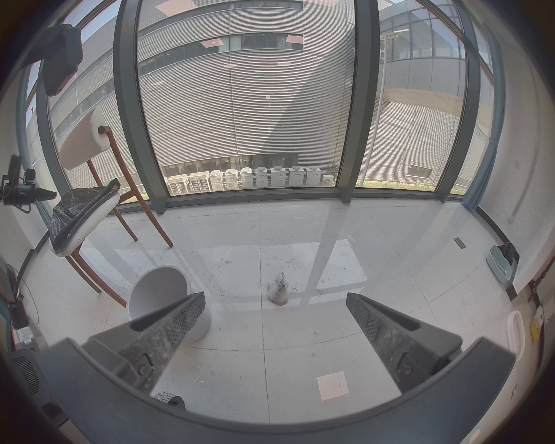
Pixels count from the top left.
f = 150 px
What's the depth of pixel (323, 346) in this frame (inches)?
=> The depth is 17.2 inches.
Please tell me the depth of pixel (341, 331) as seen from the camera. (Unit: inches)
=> Roughly 18.5 inches.
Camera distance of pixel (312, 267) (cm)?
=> 70.0 centimetres, roughly.
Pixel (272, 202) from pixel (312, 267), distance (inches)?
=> Roughly 23.2 inches.
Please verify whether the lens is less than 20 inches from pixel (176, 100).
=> No
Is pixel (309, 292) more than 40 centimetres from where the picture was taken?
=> Yes
